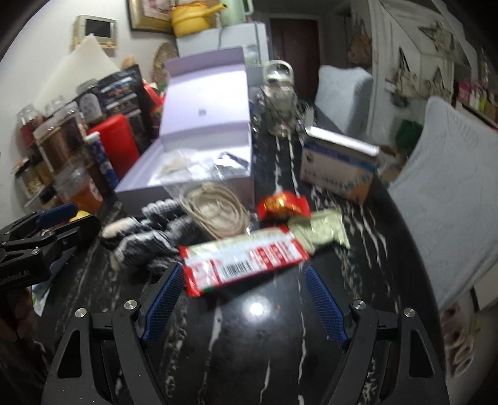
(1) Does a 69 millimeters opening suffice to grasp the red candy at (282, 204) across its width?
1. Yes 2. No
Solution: 1.
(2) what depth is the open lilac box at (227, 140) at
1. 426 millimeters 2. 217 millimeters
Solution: 1.
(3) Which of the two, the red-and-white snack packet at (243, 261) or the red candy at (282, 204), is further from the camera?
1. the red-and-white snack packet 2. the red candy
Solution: 2.
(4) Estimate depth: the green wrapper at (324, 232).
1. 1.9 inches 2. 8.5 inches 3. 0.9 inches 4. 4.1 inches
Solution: 2.
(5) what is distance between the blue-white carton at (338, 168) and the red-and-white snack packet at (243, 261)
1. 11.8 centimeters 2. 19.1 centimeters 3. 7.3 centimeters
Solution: 2.
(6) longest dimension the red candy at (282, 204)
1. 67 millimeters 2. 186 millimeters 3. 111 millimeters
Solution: 1.
